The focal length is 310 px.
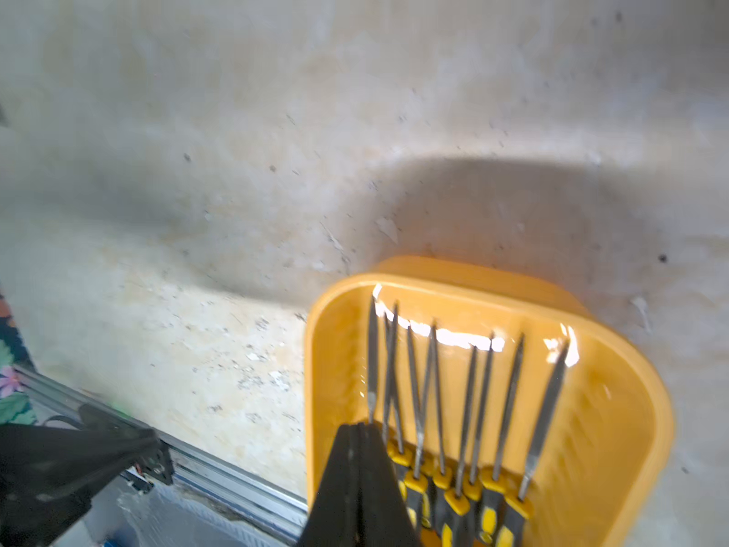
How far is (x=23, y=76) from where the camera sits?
0.289 m

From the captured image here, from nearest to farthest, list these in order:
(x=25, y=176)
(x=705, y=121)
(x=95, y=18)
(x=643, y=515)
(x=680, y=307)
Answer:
(x=705, y=121)
(x=680, y=307)
(x=643, y=515)
(x=95, y=18)
(x=25, y=176)

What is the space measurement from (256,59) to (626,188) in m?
0.227

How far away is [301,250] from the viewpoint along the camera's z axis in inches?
9.29

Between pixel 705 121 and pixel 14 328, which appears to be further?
pixel 14 328

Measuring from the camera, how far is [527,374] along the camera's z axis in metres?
0.203

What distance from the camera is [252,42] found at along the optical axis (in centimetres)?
19.7

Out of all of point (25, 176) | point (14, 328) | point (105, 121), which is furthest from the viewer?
point (14, 328)

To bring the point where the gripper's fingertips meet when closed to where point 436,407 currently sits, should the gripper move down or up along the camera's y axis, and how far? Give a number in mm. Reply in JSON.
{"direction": "down", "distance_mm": 45}

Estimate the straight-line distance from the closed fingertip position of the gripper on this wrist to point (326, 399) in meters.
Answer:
0.114

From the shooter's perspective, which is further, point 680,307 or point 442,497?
point 442,497

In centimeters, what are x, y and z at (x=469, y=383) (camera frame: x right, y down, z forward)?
(7.2, 7.1, 21.7)

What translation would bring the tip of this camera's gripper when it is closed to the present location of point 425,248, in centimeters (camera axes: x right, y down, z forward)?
(4.4, -6.4, 10.5)

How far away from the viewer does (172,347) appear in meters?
0.346

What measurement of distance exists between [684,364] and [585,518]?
93mm

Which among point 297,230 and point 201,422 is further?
point 201,422

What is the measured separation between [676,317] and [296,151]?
0.776ft

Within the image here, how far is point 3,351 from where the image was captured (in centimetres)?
54.8

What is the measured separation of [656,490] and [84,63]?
1.727 ft

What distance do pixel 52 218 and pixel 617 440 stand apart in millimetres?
558

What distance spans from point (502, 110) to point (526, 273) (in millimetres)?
86

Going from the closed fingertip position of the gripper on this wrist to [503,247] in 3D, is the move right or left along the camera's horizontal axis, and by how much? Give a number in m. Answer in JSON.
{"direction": "right", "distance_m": 0.086}

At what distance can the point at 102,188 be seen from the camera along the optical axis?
298mm

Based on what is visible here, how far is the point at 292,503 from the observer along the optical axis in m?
0.360

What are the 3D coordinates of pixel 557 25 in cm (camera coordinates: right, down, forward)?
(9.0, -10.8, 14.5)

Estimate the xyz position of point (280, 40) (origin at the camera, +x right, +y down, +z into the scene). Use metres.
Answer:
(-0.054, -0.138, 0.190)

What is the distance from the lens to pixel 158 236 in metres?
0.291
